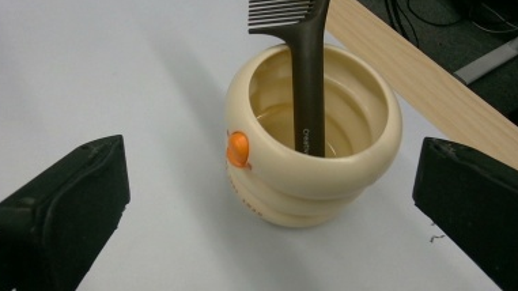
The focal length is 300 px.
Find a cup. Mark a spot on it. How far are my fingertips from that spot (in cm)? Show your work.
Where the fingertips would meet: pixel (268, 144), depth ≈ 11.2 cm
Cup: pixel (295, 186), depth ≈ 15.1 cm
Ahead = object depth - fingertip depth = 15.1 - 11.2 = 3.9 cm
Right of the fingertips ≈ 1.7 cm
Down from the fingertips ≈ 2.4 cm
Straight-line distance = √(ahead² + right² + down²) = √(3.9² + 1.7² + 2.4²) = 4.9 cm
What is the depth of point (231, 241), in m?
0.215
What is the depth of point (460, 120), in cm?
30.4
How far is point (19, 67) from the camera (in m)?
0.291
